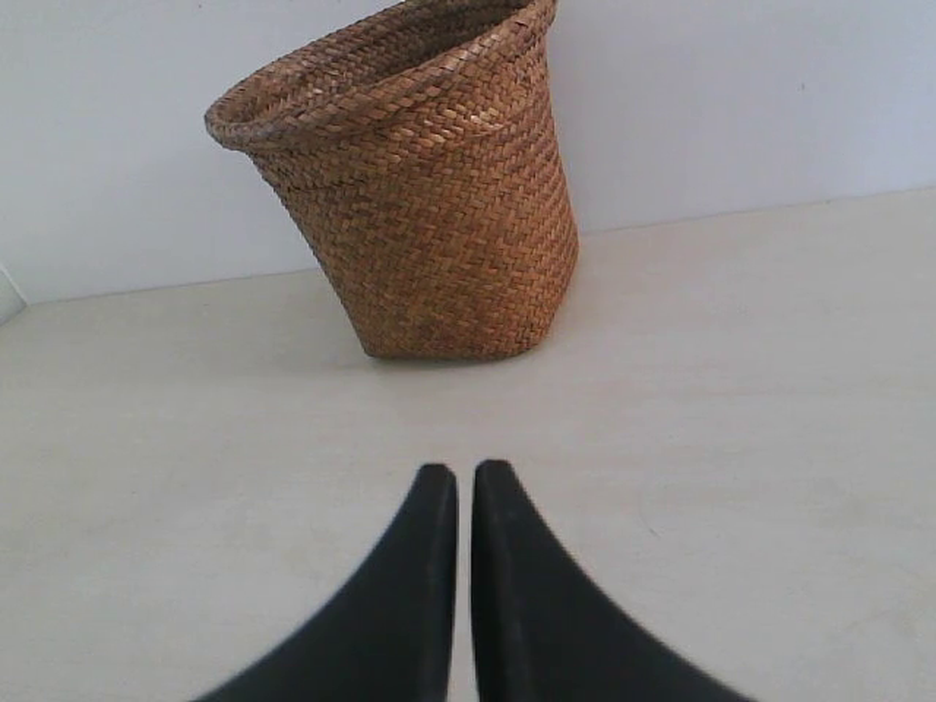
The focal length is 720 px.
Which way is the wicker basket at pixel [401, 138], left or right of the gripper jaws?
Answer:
Left
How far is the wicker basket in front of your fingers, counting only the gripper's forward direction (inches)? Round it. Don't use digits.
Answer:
Fourteen inches
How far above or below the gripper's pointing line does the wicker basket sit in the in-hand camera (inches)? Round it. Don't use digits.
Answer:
Up by one inch
